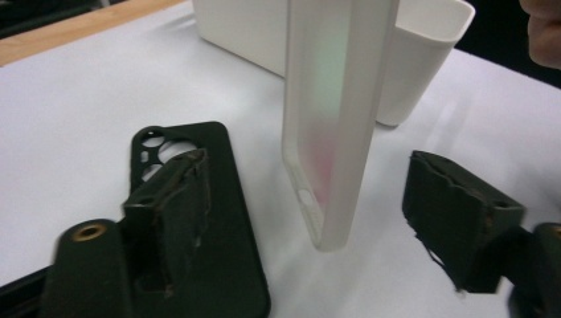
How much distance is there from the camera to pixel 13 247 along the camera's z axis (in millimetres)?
176

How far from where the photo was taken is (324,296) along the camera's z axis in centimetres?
17.5

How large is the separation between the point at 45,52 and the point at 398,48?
0.356m

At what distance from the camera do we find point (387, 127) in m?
0.279

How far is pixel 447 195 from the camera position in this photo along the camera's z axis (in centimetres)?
7.8

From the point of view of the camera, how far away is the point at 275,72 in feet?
1.023

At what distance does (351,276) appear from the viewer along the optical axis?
0.605 feet

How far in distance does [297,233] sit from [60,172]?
0.595 feet

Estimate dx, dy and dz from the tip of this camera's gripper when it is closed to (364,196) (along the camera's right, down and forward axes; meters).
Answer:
(0.056, 0.023, 0.113)

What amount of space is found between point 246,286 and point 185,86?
0.685 ft

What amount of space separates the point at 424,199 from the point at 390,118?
7.67 inches

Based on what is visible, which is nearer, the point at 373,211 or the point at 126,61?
the point at 373,211

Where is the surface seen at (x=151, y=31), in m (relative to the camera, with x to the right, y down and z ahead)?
(-0.159, -0.159, 0.355)

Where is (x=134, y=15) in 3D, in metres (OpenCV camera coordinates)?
(-0.209, -0.207, 0.410)

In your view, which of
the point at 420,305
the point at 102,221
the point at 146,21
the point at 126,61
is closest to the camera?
the point at 102,221

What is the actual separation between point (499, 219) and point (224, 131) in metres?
0.205

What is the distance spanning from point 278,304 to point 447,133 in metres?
0.232

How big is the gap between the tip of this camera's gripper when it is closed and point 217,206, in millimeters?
103

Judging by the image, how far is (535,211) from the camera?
9.16 inches

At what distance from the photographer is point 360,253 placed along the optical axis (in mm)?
195

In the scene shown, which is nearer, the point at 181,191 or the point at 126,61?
the point at 181,191

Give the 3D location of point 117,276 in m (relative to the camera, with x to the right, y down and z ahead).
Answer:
(-0.030, 0.022, 0.053)

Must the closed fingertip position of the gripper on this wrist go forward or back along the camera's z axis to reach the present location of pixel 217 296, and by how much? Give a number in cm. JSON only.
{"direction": "forward", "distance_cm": 4.8}

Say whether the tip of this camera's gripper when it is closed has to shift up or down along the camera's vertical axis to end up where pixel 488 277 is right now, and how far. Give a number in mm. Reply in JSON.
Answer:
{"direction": "down", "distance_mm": 23}

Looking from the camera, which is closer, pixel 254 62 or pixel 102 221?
pixel 102 221

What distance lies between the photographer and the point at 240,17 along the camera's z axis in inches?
11.38

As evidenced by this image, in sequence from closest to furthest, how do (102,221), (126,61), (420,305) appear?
(102,221), (420,305), (126,61)
